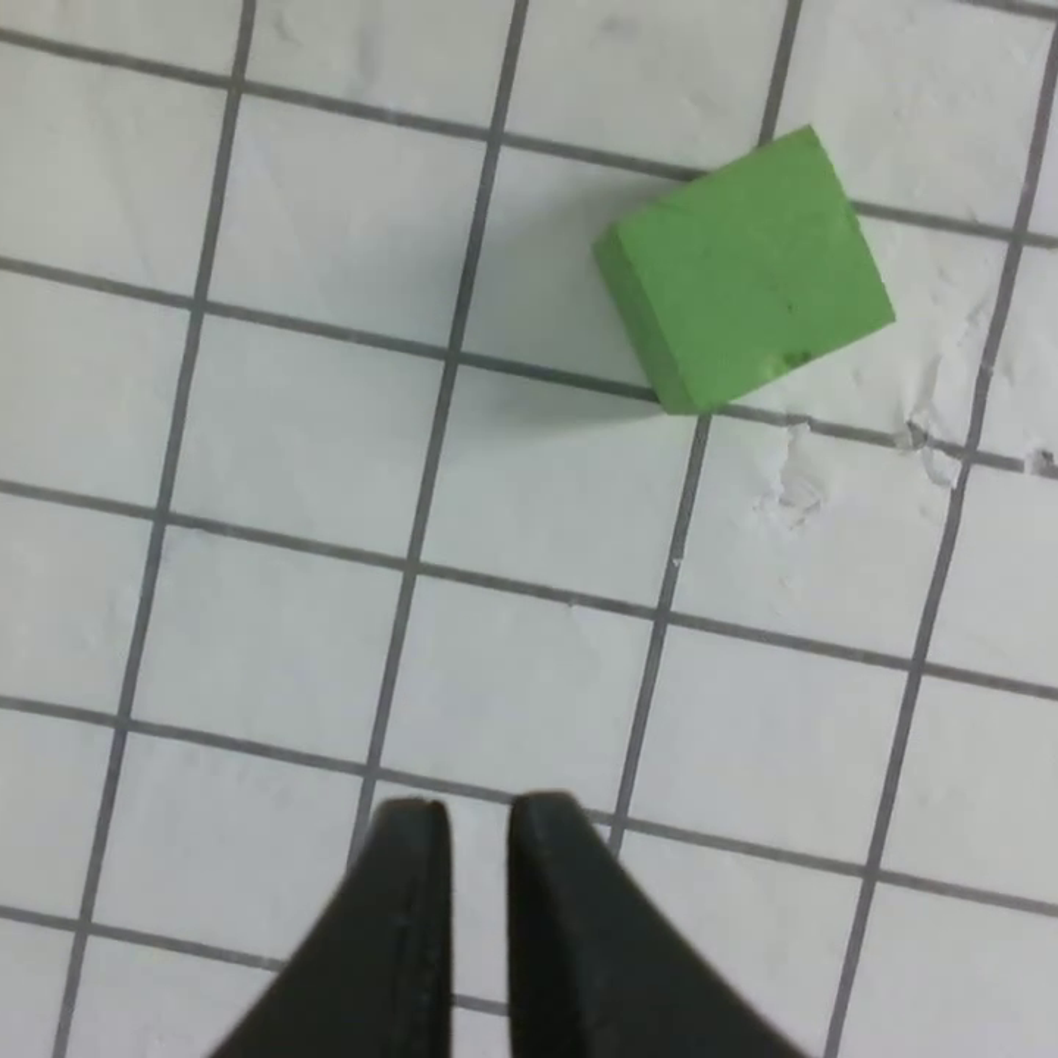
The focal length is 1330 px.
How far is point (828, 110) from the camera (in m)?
0.24
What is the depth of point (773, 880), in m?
0.25
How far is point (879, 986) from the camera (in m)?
0.25
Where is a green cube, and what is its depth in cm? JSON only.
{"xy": [736, 266], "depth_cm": 21.1}
